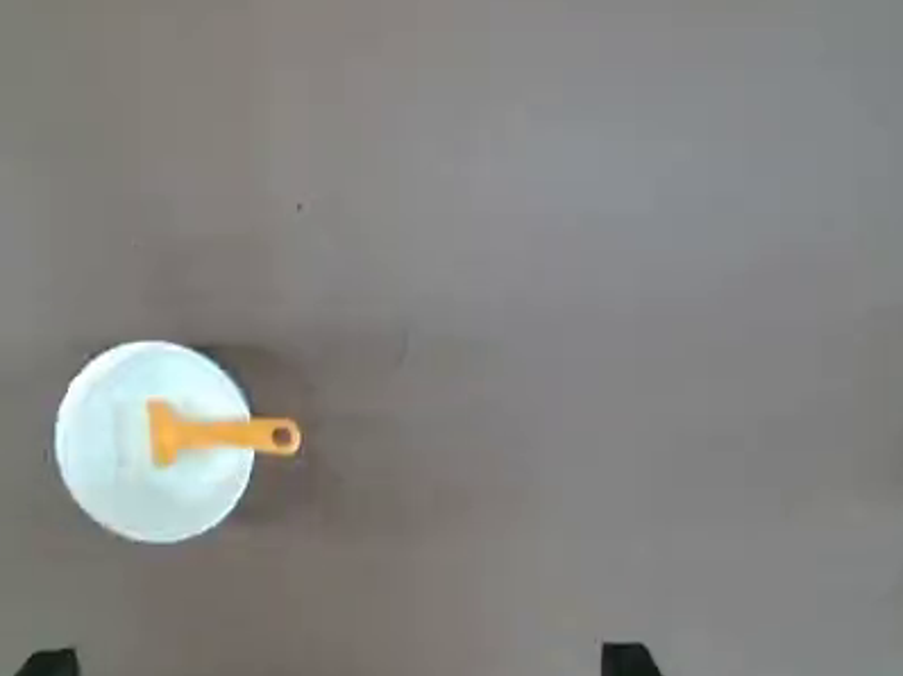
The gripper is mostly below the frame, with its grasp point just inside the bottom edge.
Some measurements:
How far does the arm still need to advance before the fingertips are even with the plate @ (x=134, y=454)?
39.1 centimeters more.
Where is the plate @ (x=134, y=454) left-right relative to the gripper fingers, and how far?
Just about 15.8 centimeters to the left.
